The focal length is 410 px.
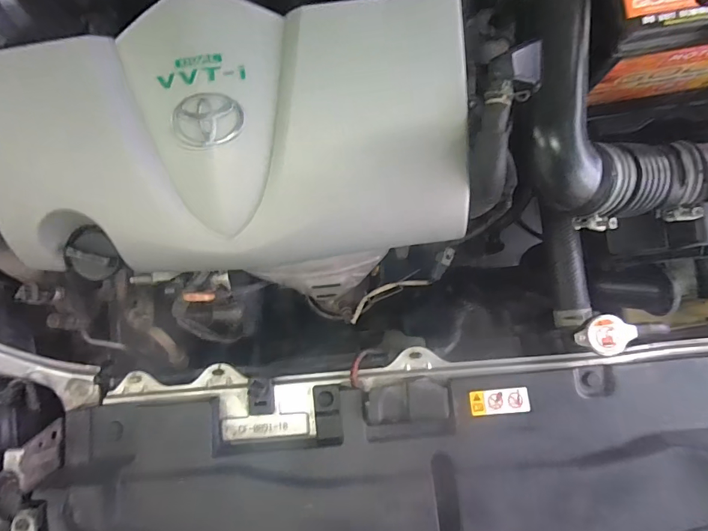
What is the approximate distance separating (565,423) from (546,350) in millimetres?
101

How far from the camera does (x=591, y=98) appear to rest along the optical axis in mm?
511

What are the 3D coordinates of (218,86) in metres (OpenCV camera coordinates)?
(-0.123, -0.163, 0.364)

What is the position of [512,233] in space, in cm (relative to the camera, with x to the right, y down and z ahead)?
(33.3, -6.8, 87.9)

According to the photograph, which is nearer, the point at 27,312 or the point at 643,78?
the point at 643,78

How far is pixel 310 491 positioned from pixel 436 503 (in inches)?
5.46

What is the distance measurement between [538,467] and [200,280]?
0.427 m

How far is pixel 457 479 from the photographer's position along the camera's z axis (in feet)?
1.508

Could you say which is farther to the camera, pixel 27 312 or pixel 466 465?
pixel 27 312

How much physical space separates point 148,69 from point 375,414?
16.58 inches

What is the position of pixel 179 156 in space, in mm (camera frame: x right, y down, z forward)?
(-166, -105, 383)

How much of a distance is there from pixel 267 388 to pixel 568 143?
1.347ft

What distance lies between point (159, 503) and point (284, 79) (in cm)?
47.8

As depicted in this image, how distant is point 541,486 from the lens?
44.6 cm

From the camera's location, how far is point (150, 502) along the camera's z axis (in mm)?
467

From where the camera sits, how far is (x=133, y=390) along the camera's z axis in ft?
1.697

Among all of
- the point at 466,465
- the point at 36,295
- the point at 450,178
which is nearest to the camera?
the point at 450,178

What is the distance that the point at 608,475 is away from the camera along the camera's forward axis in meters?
0.434

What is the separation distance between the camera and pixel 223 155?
384mm

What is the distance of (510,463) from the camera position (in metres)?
0.453

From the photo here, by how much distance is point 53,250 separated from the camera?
43.8 cm

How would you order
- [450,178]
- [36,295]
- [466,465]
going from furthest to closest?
[36,295], [466,465], [450,178]
